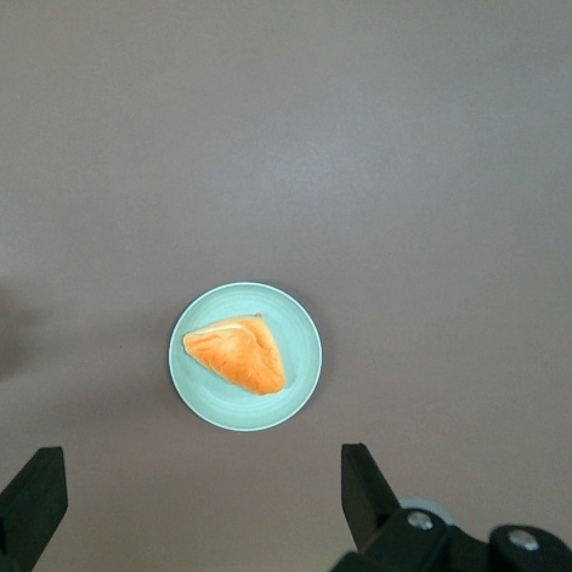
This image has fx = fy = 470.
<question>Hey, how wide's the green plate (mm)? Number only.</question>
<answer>199</answer>
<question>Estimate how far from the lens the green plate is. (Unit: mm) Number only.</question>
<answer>627</answer>
